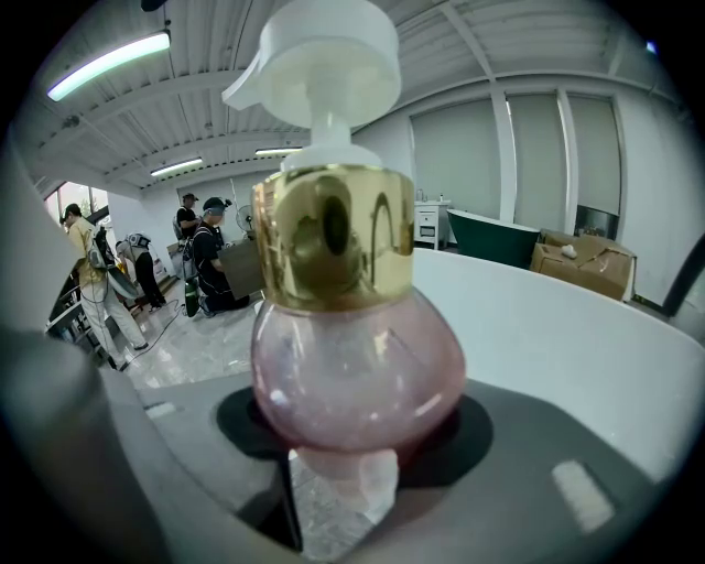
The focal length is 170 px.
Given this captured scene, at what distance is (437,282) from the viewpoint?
2.124 ft

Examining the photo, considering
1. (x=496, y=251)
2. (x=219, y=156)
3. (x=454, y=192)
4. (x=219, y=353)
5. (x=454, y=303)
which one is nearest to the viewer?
(x=454, y=303)

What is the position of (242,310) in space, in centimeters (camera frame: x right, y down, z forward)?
(-117.9, 30.6, 158.2)

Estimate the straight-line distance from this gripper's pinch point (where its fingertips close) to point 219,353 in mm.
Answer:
1440

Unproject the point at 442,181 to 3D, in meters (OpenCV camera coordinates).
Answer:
(1.611, -1.814, 2.531)

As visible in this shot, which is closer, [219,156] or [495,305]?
[495,305]

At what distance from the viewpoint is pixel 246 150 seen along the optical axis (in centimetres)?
341.1

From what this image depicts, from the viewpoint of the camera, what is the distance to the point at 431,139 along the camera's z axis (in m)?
2.32

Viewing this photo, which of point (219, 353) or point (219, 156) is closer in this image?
point (219, 353)

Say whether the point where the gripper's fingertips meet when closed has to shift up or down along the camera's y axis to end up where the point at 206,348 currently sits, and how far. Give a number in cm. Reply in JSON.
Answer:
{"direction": "down", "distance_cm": 49.8}

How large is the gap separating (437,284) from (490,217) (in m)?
2.62

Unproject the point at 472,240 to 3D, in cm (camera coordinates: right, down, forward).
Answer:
(159.2, -54.7, 192.1)

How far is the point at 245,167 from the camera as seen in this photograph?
418.9cm

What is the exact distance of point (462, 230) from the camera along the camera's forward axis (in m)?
1.98

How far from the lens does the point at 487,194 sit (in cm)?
204.9

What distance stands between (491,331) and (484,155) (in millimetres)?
2966

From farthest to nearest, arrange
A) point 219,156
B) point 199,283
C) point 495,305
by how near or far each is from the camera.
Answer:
point 219,156 → point 199,283 → point 495,305

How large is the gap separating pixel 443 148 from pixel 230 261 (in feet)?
11.70

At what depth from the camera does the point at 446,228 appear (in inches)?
102.77

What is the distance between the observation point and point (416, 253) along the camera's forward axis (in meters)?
0.75

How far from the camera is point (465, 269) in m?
0.57

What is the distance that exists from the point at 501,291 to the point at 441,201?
2.51 meters

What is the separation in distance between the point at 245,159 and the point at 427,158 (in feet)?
17.01

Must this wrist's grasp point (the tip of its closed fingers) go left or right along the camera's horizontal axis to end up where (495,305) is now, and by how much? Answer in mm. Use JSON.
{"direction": "right", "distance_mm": 507}

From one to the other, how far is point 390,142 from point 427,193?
140.9cm

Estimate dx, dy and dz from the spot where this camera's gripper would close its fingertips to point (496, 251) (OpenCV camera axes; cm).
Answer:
(185.4, -43.8, 163.5)

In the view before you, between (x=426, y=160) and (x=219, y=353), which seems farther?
(x=426, y=160)
